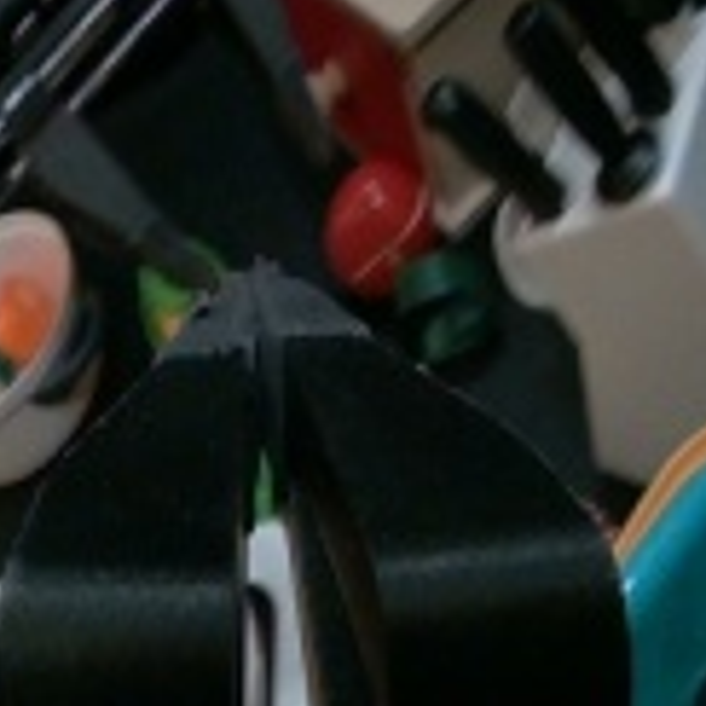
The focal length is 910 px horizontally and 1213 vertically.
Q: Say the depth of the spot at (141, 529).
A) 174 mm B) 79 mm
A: B
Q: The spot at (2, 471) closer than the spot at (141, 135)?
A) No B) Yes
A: B
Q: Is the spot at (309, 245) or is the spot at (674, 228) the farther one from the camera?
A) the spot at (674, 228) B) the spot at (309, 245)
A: B
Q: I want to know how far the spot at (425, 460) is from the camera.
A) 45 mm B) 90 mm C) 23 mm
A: B
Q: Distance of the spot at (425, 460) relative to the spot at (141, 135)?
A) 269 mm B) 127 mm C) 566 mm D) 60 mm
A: C
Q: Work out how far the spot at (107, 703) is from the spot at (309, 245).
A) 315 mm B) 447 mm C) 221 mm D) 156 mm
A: B
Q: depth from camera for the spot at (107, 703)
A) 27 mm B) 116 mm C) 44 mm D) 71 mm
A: D
